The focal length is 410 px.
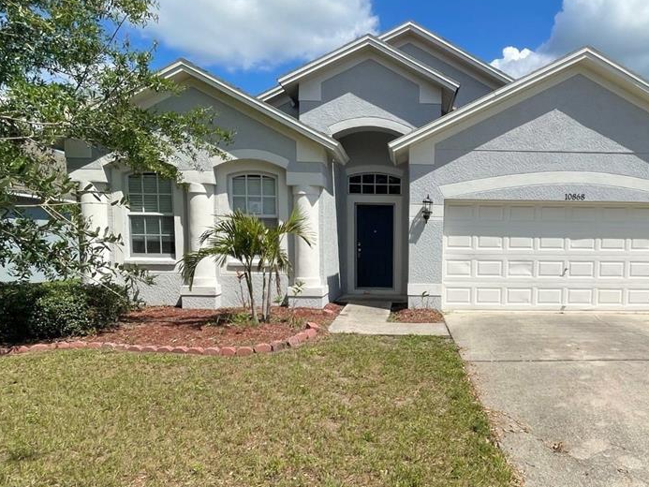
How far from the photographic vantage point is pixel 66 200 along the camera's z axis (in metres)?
5.54

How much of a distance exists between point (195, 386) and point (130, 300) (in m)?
3.83

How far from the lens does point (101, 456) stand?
11.9ft

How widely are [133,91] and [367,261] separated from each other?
20.6 feet

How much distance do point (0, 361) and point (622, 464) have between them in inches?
295

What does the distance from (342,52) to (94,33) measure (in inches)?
197

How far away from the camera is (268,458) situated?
11.1 feet

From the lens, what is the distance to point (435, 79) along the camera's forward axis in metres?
9.49

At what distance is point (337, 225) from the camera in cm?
1035

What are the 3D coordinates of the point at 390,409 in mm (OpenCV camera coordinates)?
(694, 1716, 4107)

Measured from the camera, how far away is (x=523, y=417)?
382 cm

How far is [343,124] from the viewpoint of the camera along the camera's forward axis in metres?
10.1

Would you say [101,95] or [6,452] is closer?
[6,452]

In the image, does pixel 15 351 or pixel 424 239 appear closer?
pixel 15 351

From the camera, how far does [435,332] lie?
6859 millimetres

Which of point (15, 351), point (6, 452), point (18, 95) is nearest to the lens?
point (6, 452)

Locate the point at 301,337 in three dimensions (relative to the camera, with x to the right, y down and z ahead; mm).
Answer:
(-327, 1493, 6543)

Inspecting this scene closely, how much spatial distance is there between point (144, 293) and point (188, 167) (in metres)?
2.96

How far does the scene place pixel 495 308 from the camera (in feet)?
27.6

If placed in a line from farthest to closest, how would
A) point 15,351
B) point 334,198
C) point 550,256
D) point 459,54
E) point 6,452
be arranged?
point 459,54
point 334,198
point 550,256
point 15,351
point 6,452

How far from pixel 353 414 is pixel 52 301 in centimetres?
534

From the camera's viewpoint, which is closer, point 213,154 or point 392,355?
point 392,355

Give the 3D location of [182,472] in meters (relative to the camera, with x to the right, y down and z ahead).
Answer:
(-1.06, 1.76, 3.30)
